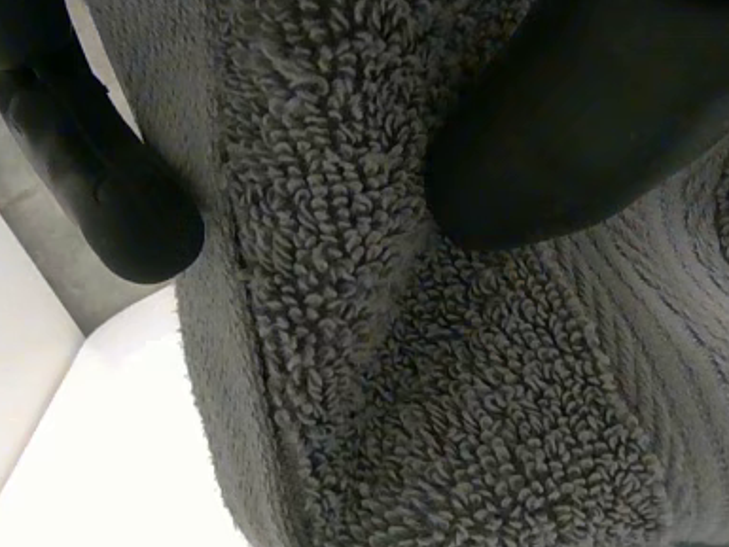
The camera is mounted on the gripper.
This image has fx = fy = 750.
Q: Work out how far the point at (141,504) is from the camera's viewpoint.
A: Roughly 14.1in.
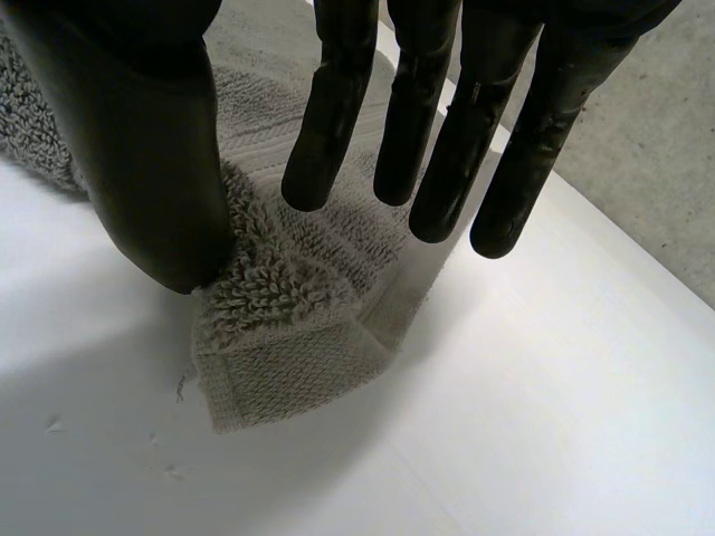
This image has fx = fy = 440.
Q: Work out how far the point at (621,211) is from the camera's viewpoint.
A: Roughly 21.5in.
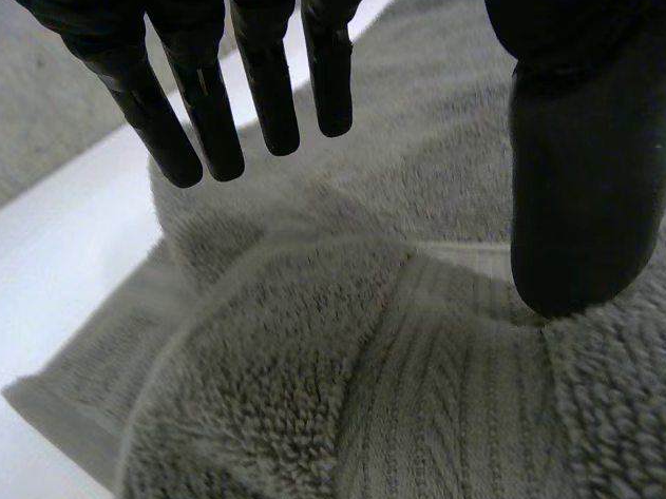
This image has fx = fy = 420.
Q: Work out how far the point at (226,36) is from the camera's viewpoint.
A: Roughly 22.1in.
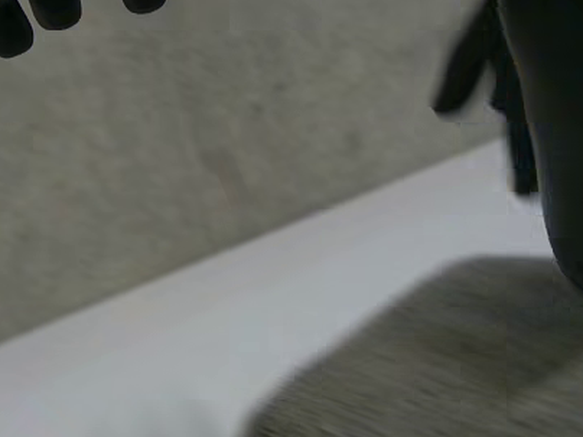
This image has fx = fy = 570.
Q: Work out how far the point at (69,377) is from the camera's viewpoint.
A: Roughly 18.0in.
